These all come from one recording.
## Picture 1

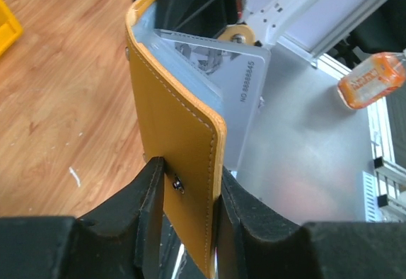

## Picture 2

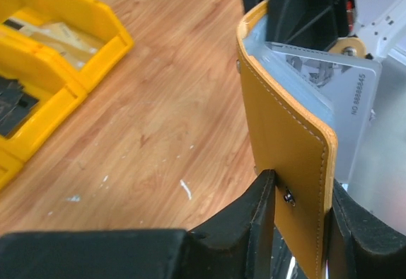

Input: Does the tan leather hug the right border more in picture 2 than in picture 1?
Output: yes
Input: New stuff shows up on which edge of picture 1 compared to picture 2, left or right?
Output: right
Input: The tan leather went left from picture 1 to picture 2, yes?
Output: no
